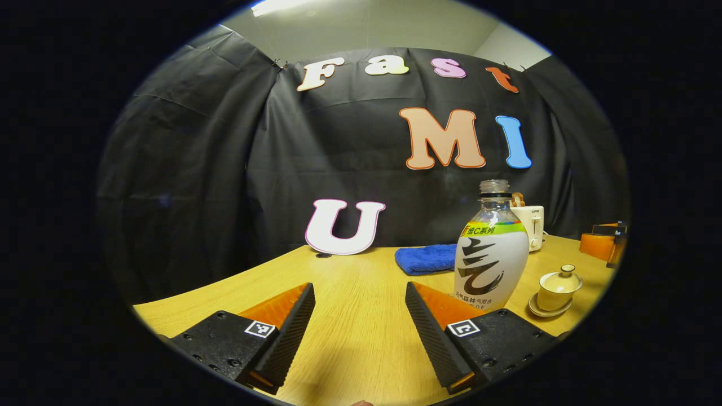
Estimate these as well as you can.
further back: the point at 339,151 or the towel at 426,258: the point at 339,151
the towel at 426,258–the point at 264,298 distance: 40.0 cm
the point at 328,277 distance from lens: 39.2 cm
